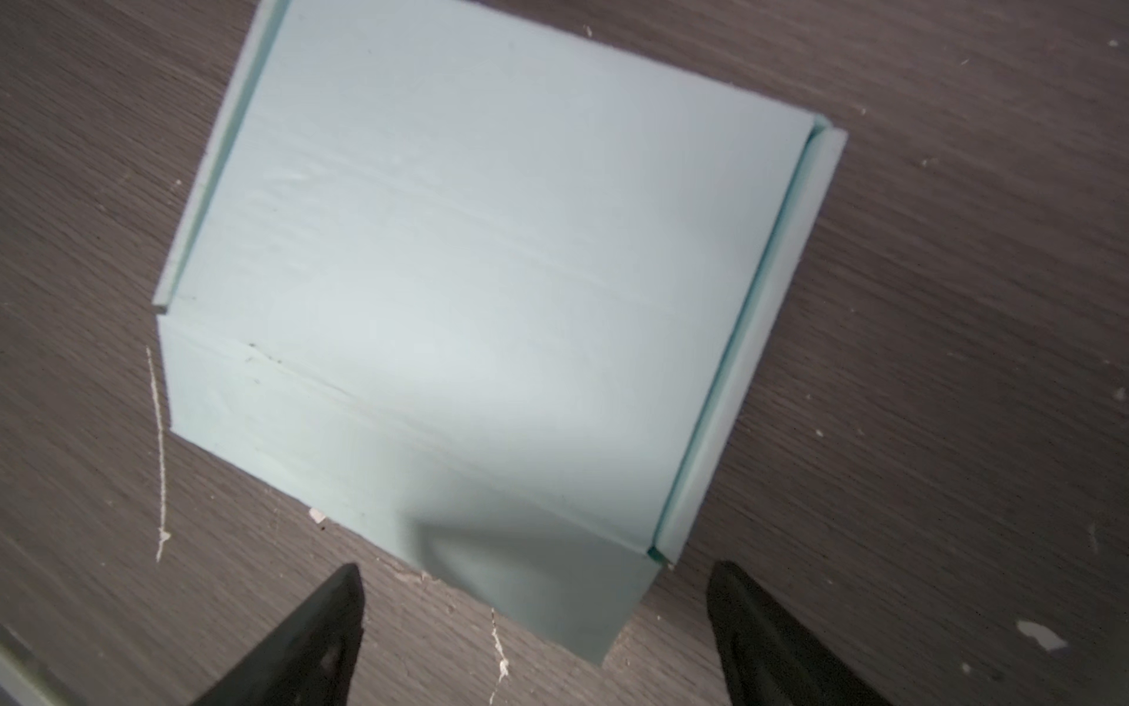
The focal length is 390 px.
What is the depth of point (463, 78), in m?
0.101
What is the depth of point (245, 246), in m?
0.107
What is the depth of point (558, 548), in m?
0.094
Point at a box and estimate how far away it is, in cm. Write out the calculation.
Pixel: (495, 224)
Endpoints: (192, 189), (741, 402)
Size in pixels = √((741 − 192)² + (402 − 189)²) = 589 px
Real size ≈ 15.2 cm
Distance = focal length × real size / size in pixels = 390 × 15.2 / 589 = 10.1 cm
